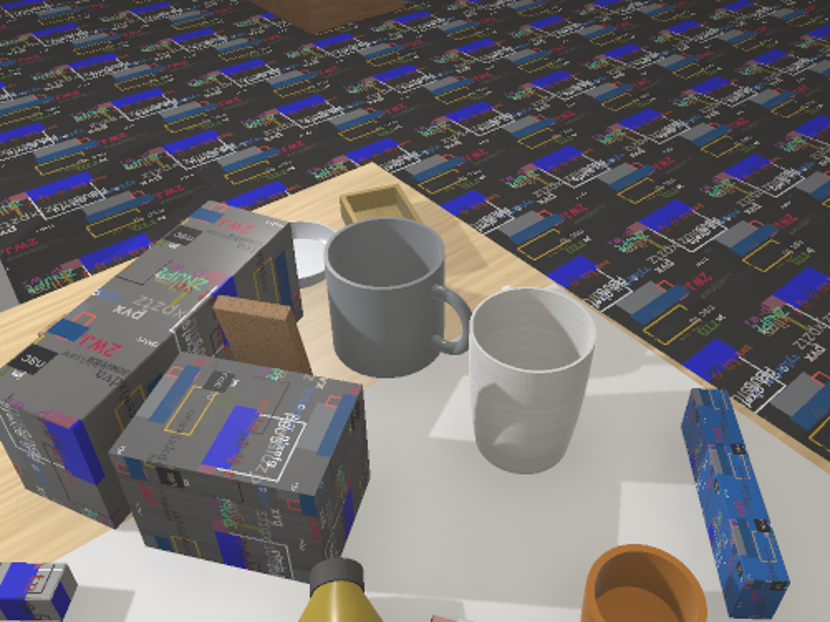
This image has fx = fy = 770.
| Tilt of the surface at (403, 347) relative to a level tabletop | 90 degrees |
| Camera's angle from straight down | 49 degrees |
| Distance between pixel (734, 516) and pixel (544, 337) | 16.4 centimetres |
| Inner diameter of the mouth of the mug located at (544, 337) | 7.6 centimetres |
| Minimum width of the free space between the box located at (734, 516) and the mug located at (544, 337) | 7.7 centimetres |
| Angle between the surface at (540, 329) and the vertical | 2 degrees |
